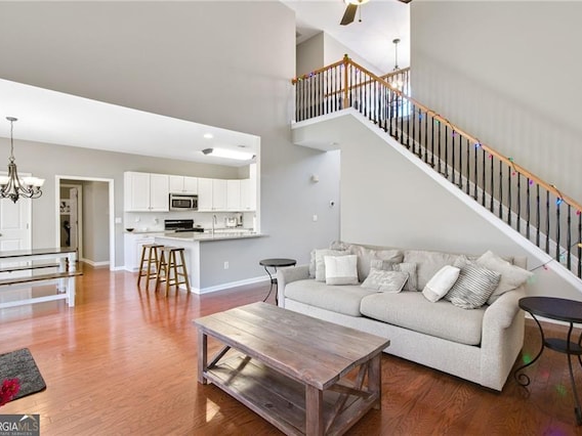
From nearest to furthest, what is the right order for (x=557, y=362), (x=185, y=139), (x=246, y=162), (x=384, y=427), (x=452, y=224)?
(x=384, y=427) → (x=557, y=362) → (x=452, y=224) → (x=185, y=139) → (x=246, y=162)

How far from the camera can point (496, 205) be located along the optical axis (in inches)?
176

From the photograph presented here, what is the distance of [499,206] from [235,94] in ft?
14.4

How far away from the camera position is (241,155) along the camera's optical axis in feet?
22.1

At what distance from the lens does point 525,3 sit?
177 inches

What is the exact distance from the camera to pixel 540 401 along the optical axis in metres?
2.07

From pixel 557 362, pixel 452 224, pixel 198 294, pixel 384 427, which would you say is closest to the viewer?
pixel 384 427

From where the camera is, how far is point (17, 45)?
335cm

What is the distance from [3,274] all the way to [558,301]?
27.3ft

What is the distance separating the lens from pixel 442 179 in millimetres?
4169

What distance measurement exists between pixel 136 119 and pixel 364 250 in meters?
3.67

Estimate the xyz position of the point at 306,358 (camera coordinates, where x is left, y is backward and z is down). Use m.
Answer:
(-0.09, -1.79, 0.81)

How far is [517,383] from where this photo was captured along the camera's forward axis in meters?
2.30

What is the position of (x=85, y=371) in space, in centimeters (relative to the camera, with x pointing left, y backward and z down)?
(165, -260, 124)

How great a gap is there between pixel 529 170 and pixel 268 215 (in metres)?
4.19

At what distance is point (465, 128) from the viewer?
523cm

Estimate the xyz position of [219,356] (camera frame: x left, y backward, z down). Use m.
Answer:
(0.54, -2.43, 1.07)

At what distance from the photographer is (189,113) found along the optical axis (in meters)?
4.70

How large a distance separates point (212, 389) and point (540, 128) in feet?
17.6

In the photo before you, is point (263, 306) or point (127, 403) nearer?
point (127, 403)

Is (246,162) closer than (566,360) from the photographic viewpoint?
No

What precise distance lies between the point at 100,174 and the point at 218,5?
423 cm

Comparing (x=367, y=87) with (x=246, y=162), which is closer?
(x=367, y=87)
